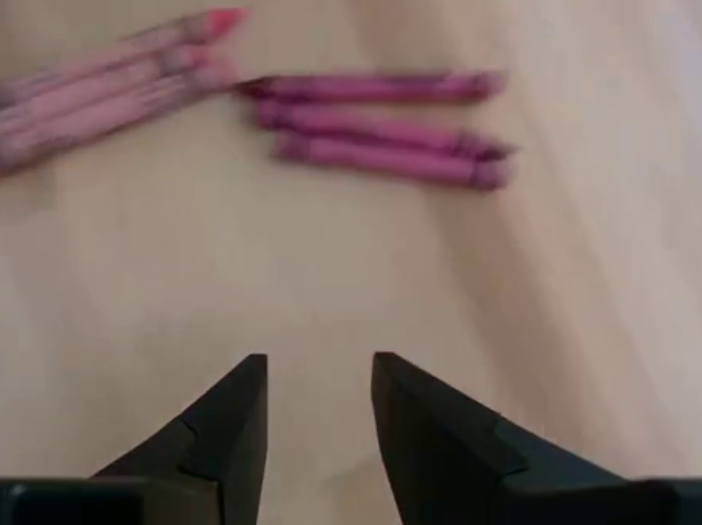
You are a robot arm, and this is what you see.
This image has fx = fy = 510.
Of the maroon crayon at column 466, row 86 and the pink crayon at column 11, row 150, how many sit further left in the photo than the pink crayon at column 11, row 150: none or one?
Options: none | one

none

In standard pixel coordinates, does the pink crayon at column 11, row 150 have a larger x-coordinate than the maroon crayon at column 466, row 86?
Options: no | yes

no

